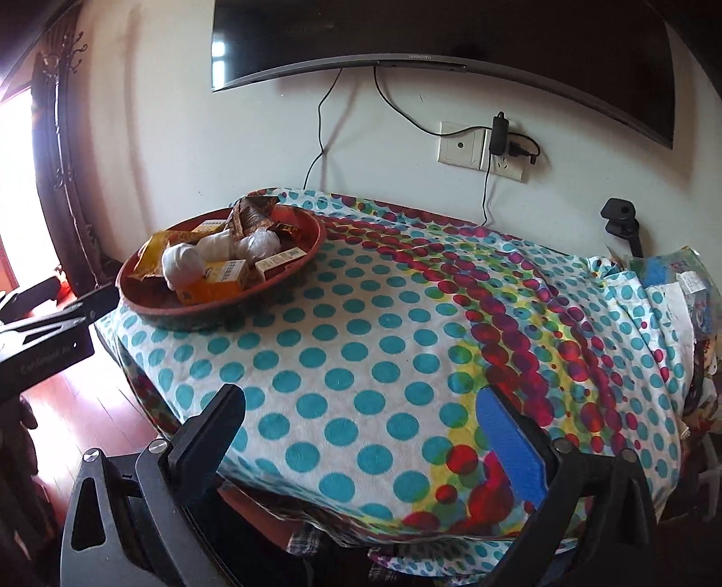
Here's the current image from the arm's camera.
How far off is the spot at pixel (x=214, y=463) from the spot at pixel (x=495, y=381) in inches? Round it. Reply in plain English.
distance from the spot at pixel (x=495, y=381) to the spot at pixel (x=214, y=463) is roughly 9 inches
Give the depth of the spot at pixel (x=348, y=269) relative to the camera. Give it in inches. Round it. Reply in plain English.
The camera sees the spot at pixel (x=348, y=269) at a depth of 15 inches.
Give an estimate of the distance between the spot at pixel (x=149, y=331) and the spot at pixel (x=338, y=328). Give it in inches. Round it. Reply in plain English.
The real-world distance between the spot at pixel (x=149, y=331) and the spot at pixel (x=338, y=328) is approximately 9 inches.
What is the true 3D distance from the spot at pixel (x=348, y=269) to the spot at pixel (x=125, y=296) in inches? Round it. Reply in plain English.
The spot at pixel (x=348, y=269) and the spot at pixel (x=125, y=296) are 12 inches apart.
